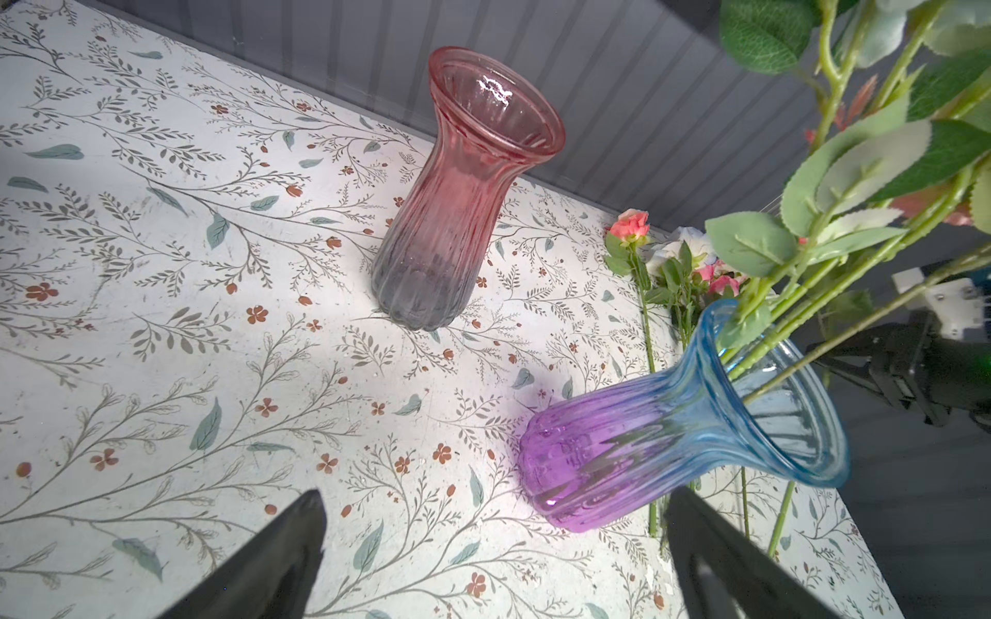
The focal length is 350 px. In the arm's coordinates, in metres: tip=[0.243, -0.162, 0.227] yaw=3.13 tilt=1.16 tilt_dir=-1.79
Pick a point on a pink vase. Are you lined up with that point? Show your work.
Pink vase: pixel (442, 265)
Going straight down, the gripper lands at: (363, 562)
Offset right in the image ≈ 0.008 m
Offset up in the image ≈ 0.188 m
Image right, in the arm's axes = (cos(yaw), sin(yaw)) = (cos(3.13), sin(3.13)) = (-1.000, 0.012)
Image up, in the arm's axes = (-sin(yaw), cos(yaw)) = (-0.012, -1.000)
Move = offset right × image right + offset up × image up = 0.008 × (-1.000, 0.012) + 0.188 × (-0.012, -1.000) = (-0.010, -0.188) m
New position = tip + move = (0.243, -0.162) + (-0.010, -0.188) = (0.233, -0.350) m
Distance to move = √((-0.010)² + (-0.188)²) = 0.188 m
Lined up (within 0.02 m)? 0.188 ≥ 0.02, so no
